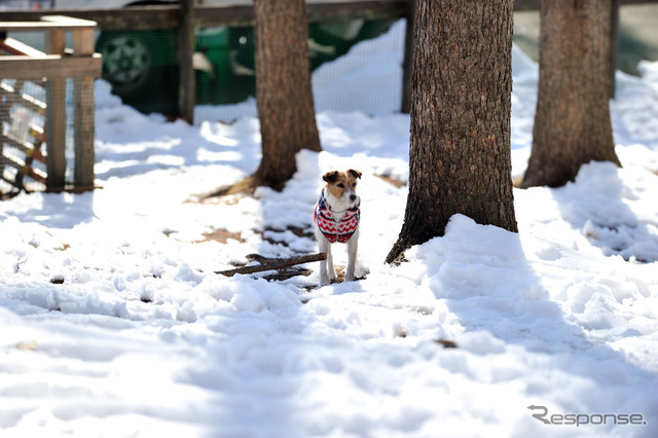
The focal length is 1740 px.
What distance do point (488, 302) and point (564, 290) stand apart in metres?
0.53

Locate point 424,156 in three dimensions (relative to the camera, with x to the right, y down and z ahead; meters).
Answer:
(0.67, -0.44, 12.20)

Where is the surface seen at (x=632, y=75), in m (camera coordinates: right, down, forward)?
(5.15, -2.43, 29.41)

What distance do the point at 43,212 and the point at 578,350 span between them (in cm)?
784

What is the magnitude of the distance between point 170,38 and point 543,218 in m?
10.6

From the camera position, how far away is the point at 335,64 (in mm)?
27109

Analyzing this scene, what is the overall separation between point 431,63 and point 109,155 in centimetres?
1055

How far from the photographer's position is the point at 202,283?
11102 mm

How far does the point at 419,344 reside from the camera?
9.22 metres

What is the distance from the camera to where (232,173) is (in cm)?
2025

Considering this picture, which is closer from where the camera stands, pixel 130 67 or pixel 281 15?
pixel 281 15

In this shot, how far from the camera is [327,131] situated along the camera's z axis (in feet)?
82.0

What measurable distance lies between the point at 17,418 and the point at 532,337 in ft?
10.2

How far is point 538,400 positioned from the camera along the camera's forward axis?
8.09m

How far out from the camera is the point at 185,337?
9.39 meters

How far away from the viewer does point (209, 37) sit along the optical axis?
83.8 feet

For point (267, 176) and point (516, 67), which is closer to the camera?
point (267, 176)

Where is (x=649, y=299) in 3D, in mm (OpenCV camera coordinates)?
(2007, 506, 10875)

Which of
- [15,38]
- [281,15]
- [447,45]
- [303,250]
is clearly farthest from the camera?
[15,38]

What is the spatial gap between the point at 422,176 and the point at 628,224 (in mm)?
4208

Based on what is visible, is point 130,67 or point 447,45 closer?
point 447,45

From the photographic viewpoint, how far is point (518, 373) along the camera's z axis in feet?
28.0

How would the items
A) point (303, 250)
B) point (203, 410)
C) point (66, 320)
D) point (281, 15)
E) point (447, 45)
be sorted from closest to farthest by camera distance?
point (203, 410), point (66, 320), point (447, 45), point (303, 250), point (281, 15)
